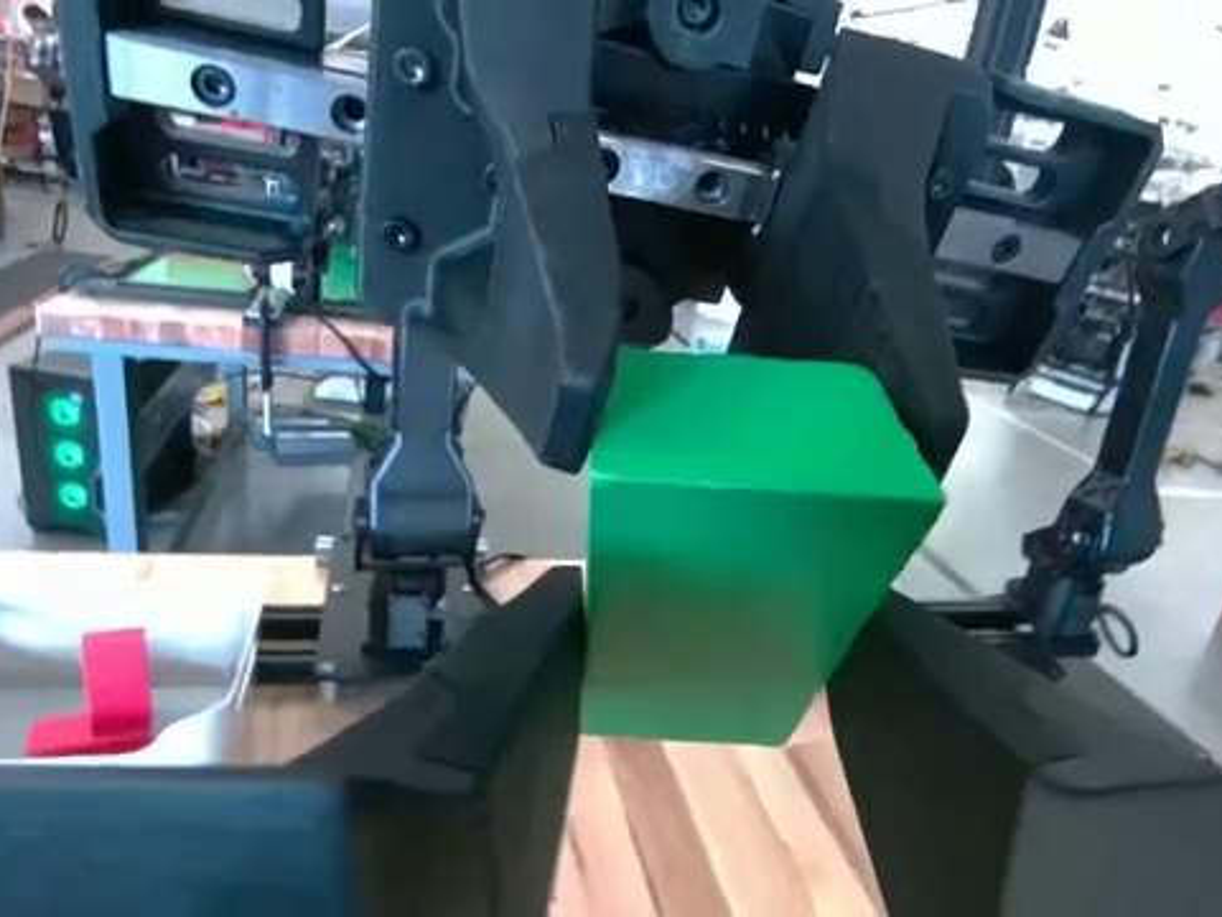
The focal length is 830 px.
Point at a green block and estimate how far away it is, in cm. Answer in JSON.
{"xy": [767, 497], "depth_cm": 7.1}
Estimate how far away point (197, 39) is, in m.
0.128
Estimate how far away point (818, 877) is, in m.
0.501
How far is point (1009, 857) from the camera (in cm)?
6.4
